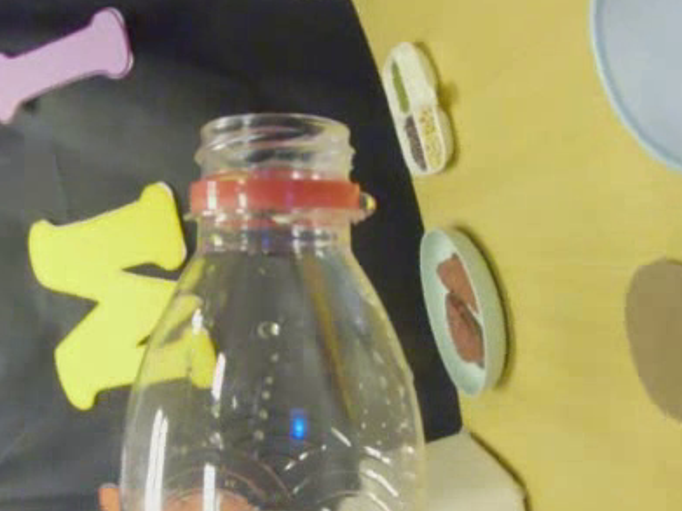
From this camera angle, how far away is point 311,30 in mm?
855

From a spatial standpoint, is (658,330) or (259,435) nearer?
(259,435)

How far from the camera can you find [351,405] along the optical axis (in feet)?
0.305

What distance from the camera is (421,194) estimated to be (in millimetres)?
752

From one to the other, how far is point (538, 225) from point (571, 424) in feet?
0.629

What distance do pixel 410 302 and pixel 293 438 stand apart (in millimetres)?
731

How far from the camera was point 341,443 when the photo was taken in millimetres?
90

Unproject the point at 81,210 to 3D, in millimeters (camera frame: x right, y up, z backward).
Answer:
(-417, 95, -862)

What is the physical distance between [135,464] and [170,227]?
0.791 meters

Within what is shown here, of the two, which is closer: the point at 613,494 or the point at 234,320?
the point at 234,320

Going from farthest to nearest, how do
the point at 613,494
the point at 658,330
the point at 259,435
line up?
the point at 613,494
the point at 658,330
the point at 259,435

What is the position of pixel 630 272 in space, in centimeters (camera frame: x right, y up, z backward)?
(18.9, -0.7, -33.9)

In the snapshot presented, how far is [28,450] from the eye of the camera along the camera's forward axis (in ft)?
2.778

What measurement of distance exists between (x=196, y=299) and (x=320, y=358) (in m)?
0.025

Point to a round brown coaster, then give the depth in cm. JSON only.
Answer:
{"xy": [681, 340], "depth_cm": 29.2}

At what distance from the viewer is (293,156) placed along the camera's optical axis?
0.099 metres

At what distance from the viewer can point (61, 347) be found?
849mm

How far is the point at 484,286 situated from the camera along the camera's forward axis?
548 mm

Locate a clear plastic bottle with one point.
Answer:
(272, 447)
